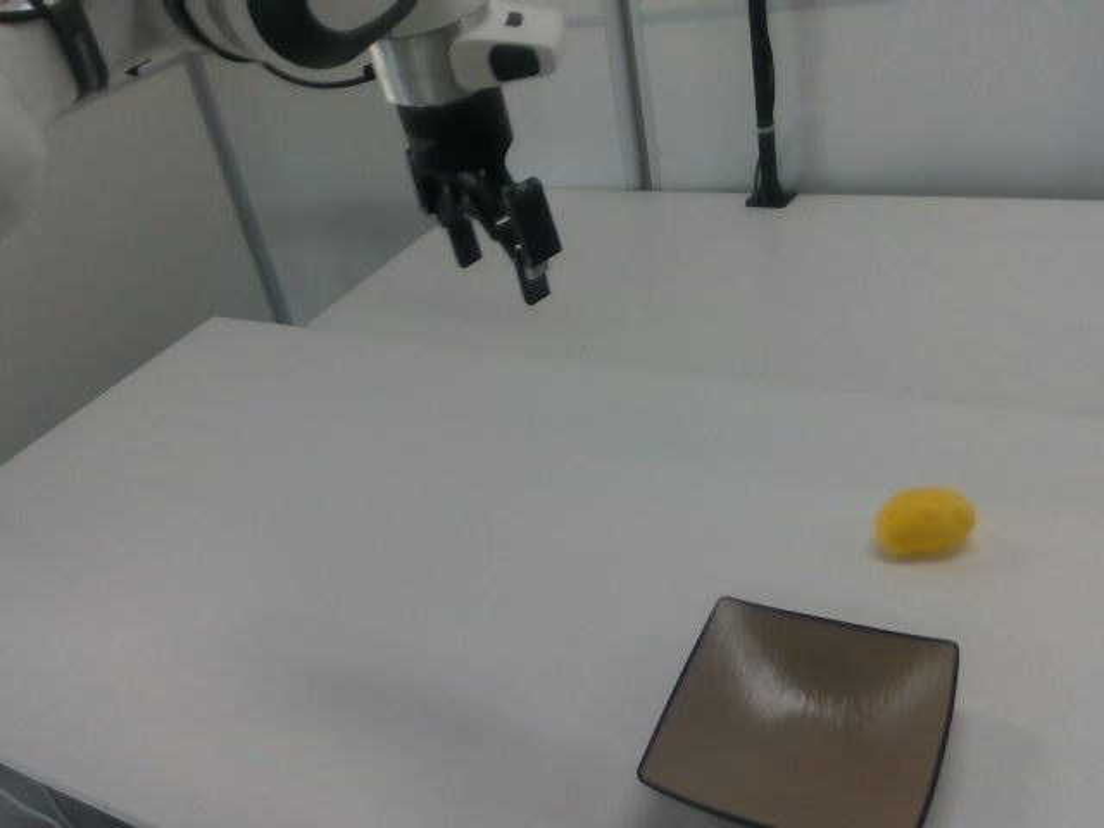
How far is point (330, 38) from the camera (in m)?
0.60
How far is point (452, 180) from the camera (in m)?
0.78
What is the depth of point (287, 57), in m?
0.60
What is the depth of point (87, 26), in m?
0.61
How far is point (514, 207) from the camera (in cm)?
72.5
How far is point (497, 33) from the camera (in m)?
0.67
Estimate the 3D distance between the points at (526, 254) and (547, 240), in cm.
2.0
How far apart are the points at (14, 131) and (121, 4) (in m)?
0.17
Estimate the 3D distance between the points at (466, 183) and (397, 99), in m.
0.09
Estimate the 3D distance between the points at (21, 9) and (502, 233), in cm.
32.9
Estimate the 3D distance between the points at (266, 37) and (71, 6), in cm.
11.9
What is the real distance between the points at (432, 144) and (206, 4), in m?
0.17
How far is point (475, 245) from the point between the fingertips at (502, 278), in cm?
4.5
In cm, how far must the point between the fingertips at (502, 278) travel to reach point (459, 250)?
4.7
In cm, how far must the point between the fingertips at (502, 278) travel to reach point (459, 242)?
4.9
